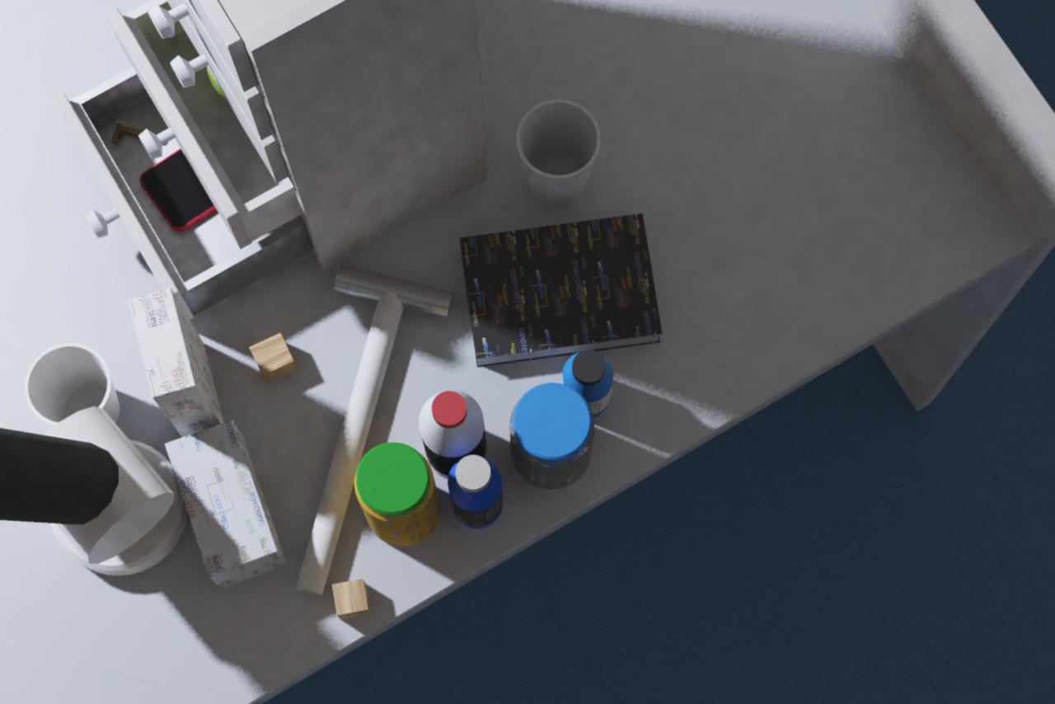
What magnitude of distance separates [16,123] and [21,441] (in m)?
0.524

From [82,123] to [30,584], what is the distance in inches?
16.83

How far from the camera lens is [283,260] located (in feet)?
6.219

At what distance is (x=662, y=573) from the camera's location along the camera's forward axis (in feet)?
8.163

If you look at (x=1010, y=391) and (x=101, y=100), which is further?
(x=1010, y=391)

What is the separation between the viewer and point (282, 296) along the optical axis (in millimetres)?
1914

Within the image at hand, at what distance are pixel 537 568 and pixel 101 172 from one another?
0.875 meters

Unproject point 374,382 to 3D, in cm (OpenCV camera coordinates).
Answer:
(-14.2, 2.8, 186.7)

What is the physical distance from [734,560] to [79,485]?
3.524 ft

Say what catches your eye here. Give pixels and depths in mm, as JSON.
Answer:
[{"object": "jar", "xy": [551, 435], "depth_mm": 1751}, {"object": "bottle", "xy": [475, 491], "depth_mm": 1732}]

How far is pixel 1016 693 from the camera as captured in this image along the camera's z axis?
2.447 m

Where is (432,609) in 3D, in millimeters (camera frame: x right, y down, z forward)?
(-117, 317, 2477)

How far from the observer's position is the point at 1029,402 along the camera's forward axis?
2543 millimetres

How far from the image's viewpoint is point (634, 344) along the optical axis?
6.228ft

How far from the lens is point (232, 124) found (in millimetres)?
1837

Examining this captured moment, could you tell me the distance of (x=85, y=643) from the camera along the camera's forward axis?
5.996 feet

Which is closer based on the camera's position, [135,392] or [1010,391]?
[135,392]

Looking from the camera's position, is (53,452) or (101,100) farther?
(101,100)
